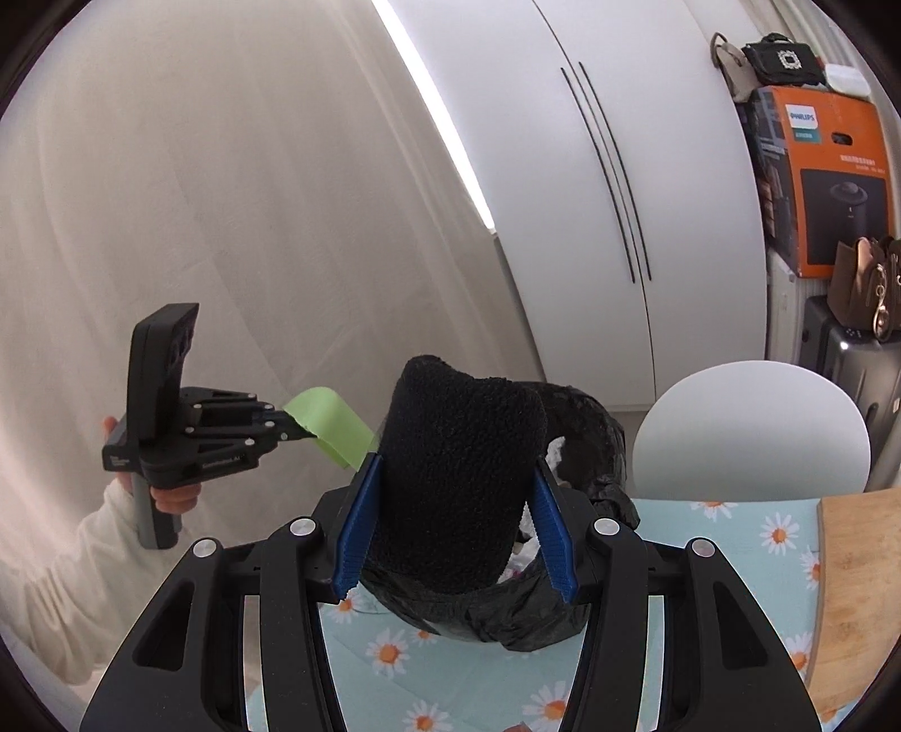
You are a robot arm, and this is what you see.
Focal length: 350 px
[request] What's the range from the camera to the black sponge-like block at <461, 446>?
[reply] It's about 0.100 meters away.
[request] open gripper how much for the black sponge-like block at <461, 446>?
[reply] Probably around 0.047 meters.
